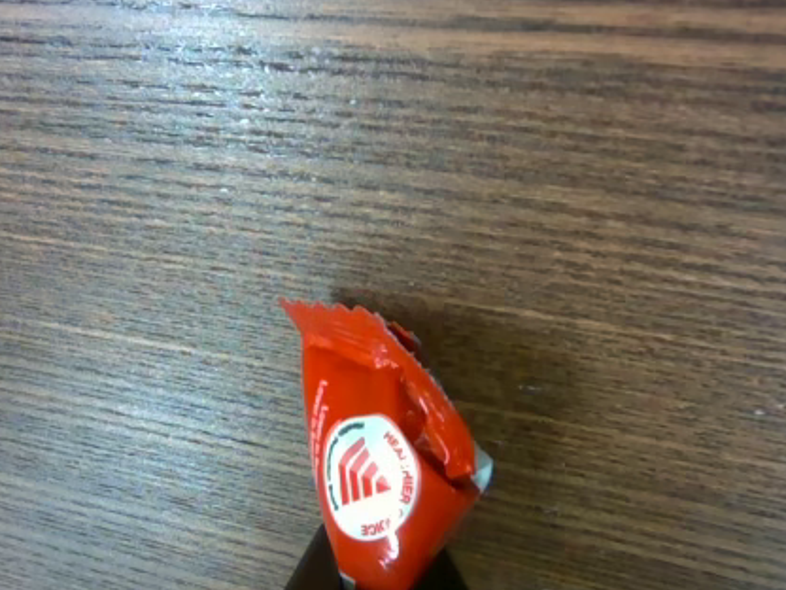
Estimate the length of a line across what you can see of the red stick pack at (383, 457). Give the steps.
True size ≈ 2.0 cm
Edges: (315, 470), (473, 441)
Size in pixels = √((473 − 315)² + (470 − 441)²) = 161 px
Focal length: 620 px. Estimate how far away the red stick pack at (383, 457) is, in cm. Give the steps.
Distance = focal length × true size / size in pixels = 620 × 2.0 / 161 = 7.7 cm
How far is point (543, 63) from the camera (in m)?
0.072
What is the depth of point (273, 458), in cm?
10.1
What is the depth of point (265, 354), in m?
0.095
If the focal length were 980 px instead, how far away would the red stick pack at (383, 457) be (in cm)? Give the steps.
Distance = focal length × true size / size in pixels = 980 × 2.0 / 161 = 12.2 cm
